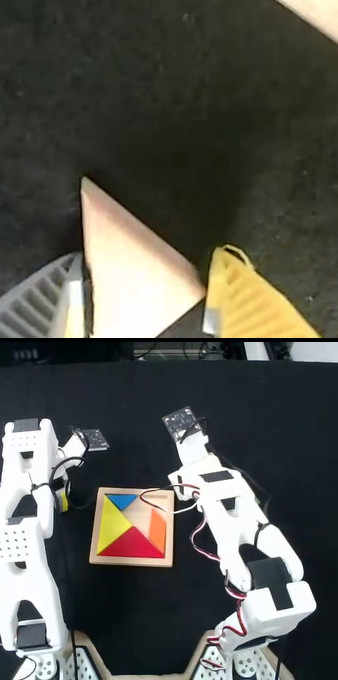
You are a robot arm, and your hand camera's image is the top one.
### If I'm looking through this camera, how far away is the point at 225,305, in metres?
That's 0.103 metres.

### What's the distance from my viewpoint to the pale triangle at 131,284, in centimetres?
The depth is 11.0 centimetres.

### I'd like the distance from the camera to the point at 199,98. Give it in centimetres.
9.9 centimetres or so.

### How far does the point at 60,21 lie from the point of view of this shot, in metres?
Roughly 0.088 metres.

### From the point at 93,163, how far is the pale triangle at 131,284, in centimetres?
They're about 2.6 centimetres apart.

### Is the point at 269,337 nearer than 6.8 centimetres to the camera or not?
No

